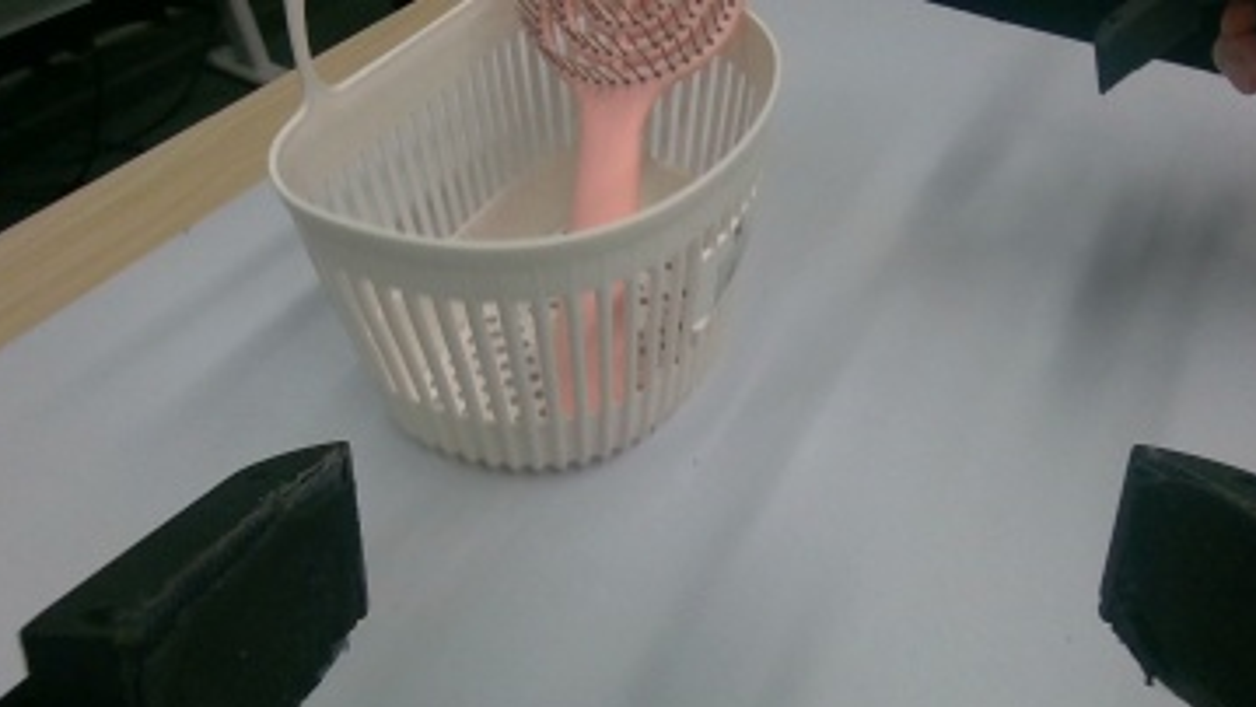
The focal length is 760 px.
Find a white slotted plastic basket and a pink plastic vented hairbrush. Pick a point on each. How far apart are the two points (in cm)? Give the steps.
White slotted plastic basket: pixel (421, 159), depth ≈ 26.7 cm
Pink plastic vented hairbrush: pixel (621, 43), depth ≈ 23.5 cm
Gap across the image ≈ 7.6 cm
Depth gap = 26.7 - 23.5 = 3.2 cm
Total distance = √(gap across the image² + depth gap²) = √(7.6² + 3.2²) = 8.2 cm
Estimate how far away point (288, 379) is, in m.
0.278
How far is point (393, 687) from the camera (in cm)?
21.0
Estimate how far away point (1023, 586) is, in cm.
23.5
